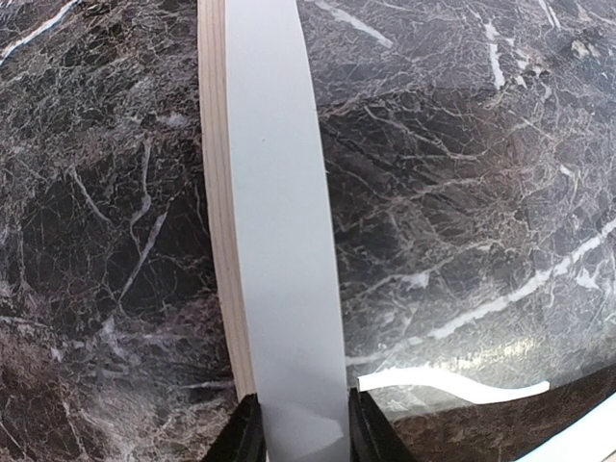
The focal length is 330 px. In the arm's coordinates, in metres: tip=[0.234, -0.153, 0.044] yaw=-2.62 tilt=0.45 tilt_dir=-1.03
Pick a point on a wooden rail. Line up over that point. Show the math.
Wooden rail: pixel (213, 192)
Going straight down, the gripper lands at: (307, 407)
Gap right in the picture: about -0.036 m
Gap up in the picture: about 0.072 m
Picture right, in the arm's axes = (cos(yaw), sin(yaw)) = (cos(-2.62), sin(-2.62)) = (-0.867, -0.498)
Picture up, in the arm's axes = (-sin(yaw), cos(yaw)) = (0.498, -0.867)
Move = gap right * picture right + gap up * picture up = -0.036 * (-0.867, -0.498) + 0.072 * (0.498, -0.867) = (0.067, -0.044) m
New position = tip + move = (0.234, -0.153) + (0.067, -0.044) = (0.301, -0.197) m
Distance to move = sqrt(0.067^2 + (-0.044)^2) = 0.080 m
Lined up before moving (within 0.02 m)? 0.080 >= 0.02, so no
